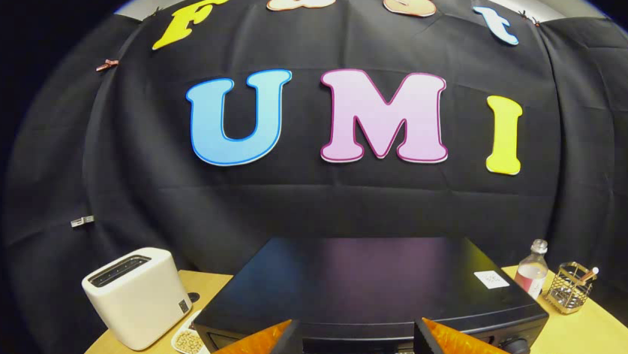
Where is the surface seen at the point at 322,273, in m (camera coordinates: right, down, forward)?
(0.007, 0.121, 0.253)

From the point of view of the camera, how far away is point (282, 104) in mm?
666

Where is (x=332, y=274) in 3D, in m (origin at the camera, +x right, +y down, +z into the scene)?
(0.018, 0.121, 0.248)

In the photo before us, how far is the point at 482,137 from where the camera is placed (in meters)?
0.648

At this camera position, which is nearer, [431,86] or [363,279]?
[363,279]

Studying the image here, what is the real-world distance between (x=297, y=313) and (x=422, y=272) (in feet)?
0.483

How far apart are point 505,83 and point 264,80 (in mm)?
810

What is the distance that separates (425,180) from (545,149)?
1.911 ft

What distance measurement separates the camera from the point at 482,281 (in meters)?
0.191

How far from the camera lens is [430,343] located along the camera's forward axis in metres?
0.081

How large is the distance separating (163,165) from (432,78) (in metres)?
0.872

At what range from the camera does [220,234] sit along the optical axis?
0.690 m

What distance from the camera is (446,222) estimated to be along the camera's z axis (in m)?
0.663

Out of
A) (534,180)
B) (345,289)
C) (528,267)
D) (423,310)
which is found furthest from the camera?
(534,180)

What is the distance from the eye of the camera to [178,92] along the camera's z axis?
66.8 centimetres

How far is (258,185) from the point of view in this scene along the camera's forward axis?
681 millimetres

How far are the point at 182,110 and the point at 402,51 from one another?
27.37 inches

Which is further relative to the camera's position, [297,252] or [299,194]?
[299,194]

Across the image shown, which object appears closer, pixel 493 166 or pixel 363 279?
pixel 363 279

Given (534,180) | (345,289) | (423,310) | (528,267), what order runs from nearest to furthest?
(423,310), (345,289), (528,267), (534,180)

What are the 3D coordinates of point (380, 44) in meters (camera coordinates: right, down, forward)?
(0.176, -0.489, 0.648)

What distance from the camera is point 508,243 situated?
2.159ft

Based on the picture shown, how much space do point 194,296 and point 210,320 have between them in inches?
17.38
